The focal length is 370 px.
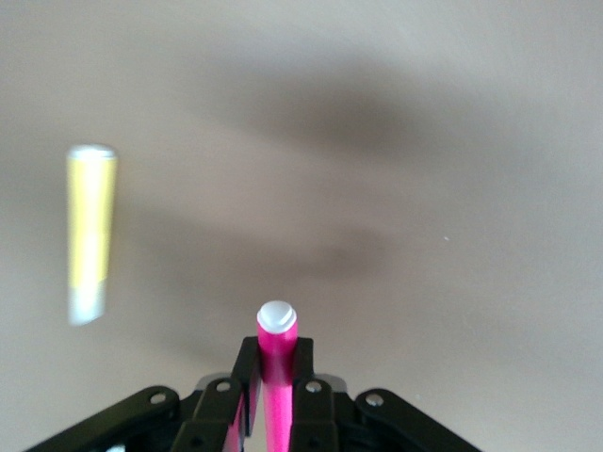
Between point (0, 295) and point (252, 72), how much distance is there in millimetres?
258

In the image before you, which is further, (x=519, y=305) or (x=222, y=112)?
(x=519, y=305)

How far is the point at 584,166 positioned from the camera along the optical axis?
192 mm

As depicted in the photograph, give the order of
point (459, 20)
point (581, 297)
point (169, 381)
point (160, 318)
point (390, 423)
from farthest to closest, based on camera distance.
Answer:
point (169, 381) → point (160, 318) → point (581, 297) → point (459, 20) → point (390, 423)

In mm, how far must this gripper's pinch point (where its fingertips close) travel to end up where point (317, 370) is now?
123

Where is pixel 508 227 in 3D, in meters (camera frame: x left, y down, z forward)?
(-0.119, 0.000, 0.211)

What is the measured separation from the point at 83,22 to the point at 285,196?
139mm

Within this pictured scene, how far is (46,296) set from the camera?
271 mm

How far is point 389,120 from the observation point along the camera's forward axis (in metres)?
0.193

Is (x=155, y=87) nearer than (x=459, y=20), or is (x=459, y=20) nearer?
(x=459, y=20)

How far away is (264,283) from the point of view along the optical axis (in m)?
0.246

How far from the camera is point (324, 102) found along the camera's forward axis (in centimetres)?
19.2

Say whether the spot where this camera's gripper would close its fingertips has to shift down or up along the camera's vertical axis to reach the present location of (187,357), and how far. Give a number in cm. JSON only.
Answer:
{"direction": "down", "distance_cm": 4.1}

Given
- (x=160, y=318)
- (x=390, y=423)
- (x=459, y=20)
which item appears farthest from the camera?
(x=160, y=318)

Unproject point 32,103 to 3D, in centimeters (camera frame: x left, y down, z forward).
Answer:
(15.7, -7.2, 20.9)

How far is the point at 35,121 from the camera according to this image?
214 millimetres

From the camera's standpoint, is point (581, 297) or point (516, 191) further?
point (581, 297)

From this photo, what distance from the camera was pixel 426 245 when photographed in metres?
0.222

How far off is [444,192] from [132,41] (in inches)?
7.37

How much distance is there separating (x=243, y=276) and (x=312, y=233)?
57 millimetres

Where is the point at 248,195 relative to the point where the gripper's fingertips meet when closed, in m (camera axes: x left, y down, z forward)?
(0.023, -0.079, 0.056)

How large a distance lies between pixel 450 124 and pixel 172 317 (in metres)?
0.224

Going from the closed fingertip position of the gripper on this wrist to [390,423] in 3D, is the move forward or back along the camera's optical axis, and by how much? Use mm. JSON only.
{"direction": "back", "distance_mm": 65}

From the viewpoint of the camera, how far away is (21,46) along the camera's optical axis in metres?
0.196

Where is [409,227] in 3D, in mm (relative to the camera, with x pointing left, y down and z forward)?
(-63, 0, 218)

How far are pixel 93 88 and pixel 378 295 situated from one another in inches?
8.27

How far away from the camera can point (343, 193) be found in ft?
0.700
